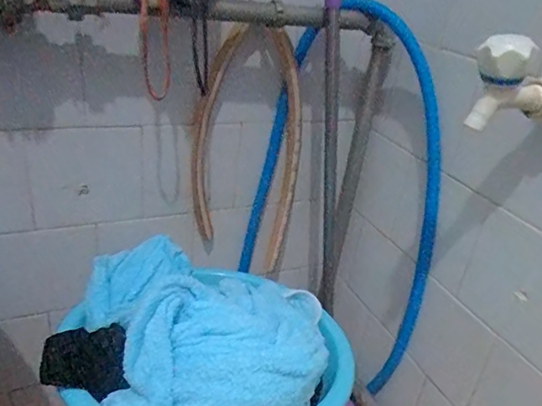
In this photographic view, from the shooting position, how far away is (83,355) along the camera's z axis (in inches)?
18.92

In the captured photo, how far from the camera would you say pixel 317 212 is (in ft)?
2.774

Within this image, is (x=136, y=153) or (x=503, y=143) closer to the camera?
(x=503, y=143)

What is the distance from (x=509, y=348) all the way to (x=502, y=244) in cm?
13.1

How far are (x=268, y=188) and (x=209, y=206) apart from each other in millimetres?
106

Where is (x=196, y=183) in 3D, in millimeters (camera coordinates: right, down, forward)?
(-115, -31, 734)

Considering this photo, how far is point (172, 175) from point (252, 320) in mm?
328

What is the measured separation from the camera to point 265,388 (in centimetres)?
41.2

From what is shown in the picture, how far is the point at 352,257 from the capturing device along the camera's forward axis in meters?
0.852

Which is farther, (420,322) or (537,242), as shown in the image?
(420,322)

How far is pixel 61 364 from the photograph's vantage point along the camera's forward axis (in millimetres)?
478

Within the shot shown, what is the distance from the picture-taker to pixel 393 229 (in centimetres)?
78.7

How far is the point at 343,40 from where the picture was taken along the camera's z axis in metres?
0.655

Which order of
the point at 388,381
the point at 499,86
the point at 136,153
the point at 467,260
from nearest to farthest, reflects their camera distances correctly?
the point at 499,86 → the point at 467,260 → the point at 136,153 → the point at 388,381

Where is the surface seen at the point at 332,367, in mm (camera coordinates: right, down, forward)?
(70, 187, 538)

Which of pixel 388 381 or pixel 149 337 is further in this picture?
pixel 388 381

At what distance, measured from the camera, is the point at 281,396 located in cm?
41.5

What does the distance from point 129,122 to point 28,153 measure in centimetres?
13.8

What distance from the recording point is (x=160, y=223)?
2.435ft

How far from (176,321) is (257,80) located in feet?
1.273

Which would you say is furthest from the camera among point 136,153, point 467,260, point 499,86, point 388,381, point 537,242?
point 388,381

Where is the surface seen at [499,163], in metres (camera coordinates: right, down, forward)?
(0.268, -0.046, 0.554)

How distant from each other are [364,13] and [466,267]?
0.363 meters
